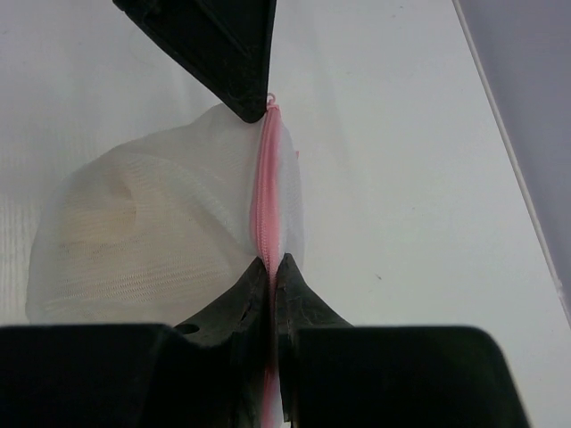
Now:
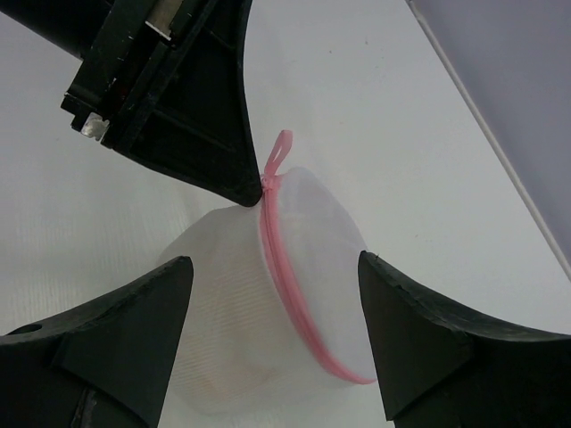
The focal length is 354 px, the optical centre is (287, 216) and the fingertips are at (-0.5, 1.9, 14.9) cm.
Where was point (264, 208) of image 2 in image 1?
[265, 126]
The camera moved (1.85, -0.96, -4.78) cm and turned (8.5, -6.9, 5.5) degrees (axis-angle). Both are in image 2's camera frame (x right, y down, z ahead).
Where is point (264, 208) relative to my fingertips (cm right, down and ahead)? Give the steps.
Match in image 1: (265, 126)
Lens distortion: small
With the camera's turn undone = (265, 126) rotated by (-8.5, 6.9, -5.5) degrees = (302, 181)
Shift in x = 302 - 264 = 38 px
Pixels from centre = 302 - 287 = 15 px
Depth = (focal length * move right - pixels from centre * move ahead) / shift = (354 * 1.85 - 15 * (-4.78)) / 38 = (654.9 - (-71.7)) / 38 = 726.6 / 38 = 19.1 cm
Right of the camera = (x - centre x) * depth / focal length = (264 - 287) * 19.1 / 354 = -1.2 cm
Down from the camera = (y - centre y) * depth / focal length = (208 - 216) * 19.1 / 354 = -0.4 cm
From the fingertips = (right, down, depth) - fingertips = (-1.2, -0.4, 19.1) - (-0.5, 1.9, 14.9) = (-0.7, -2.3, 4.2) cm
Would closing now pinch that exact spot? no
